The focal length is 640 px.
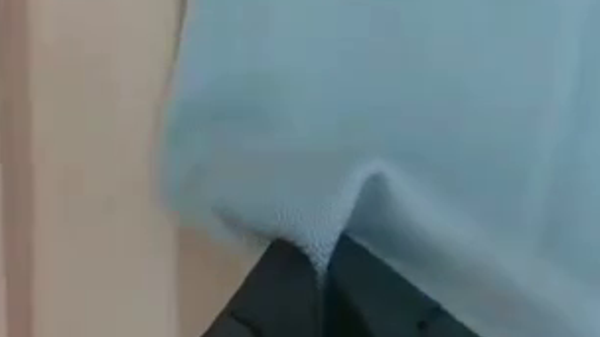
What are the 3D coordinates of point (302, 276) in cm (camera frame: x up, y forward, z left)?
(-1.4, 8.7, 0.0)

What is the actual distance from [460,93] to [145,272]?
9.0cm

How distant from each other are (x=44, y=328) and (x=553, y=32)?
146mm

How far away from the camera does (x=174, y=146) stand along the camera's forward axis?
15.6 cm

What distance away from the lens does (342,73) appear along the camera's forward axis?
0.510 ft

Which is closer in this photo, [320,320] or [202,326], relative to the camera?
[320,320]

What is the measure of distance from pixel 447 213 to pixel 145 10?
0.09 m

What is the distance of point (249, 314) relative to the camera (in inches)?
2.91

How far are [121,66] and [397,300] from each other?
0.10 m

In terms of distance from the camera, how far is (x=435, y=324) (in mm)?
73

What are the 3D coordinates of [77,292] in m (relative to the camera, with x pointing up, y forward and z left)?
(-0.032, 0.160, 0.057)

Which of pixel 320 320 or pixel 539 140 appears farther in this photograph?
pixel 539 140

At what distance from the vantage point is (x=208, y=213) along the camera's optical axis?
0.16 m

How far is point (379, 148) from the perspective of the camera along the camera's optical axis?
0.522 ft

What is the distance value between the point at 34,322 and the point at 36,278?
1.2 centimetres

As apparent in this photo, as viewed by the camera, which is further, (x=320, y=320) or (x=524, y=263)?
(x=524, y=263)

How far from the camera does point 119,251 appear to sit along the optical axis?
0.16m

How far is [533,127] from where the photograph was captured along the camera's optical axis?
0.16 m

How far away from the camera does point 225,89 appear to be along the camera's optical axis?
154mm

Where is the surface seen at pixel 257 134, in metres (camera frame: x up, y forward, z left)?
(0.008, 0.158, 0.011)

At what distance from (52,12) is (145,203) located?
5.2 centimetres
